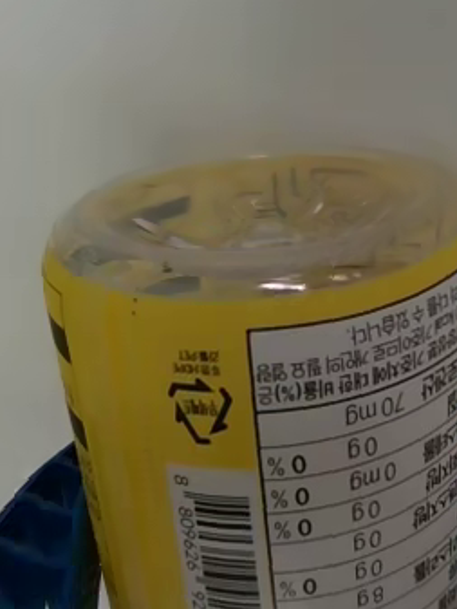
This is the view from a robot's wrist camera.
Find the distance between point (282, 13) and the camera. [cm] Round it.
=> 12 centimetres
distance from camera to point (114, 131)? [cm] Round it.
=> 15 centimetres
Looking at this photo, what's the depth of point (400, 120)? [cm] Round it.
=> 12 centimetres
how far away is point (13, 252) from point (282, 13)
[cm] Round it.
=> 10 centimetres
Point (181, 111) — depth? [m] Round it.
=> 0.14 metres
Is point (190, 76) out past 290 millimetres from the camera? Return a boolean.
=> false
